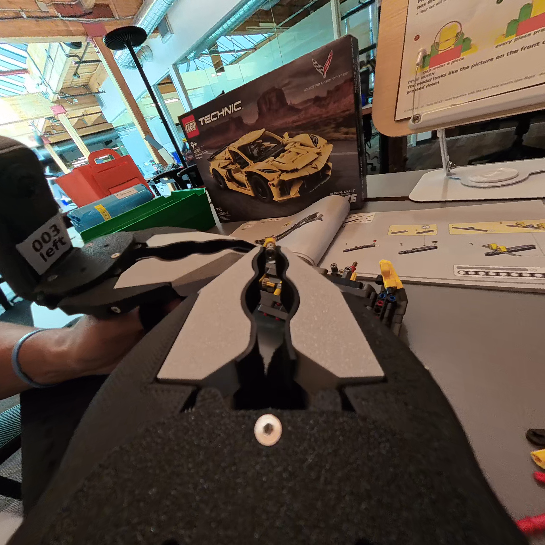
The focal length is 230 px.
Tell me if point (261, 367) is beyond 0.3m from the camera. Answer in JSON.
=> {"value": false}
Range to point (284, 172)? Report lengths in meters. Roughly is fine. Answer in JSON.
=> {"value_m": 0.48}
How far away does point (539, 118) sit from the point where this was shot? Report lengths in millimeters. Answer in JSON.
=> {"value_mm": 2285}
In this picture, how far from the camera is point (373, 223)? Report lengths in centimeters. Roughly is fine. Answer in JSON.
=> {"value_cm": 39}
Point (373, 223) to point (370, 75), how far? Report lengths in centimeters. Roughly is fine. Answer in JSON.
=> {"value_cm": 240}
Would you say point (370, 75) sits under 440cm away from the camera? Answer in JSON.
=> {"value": true}
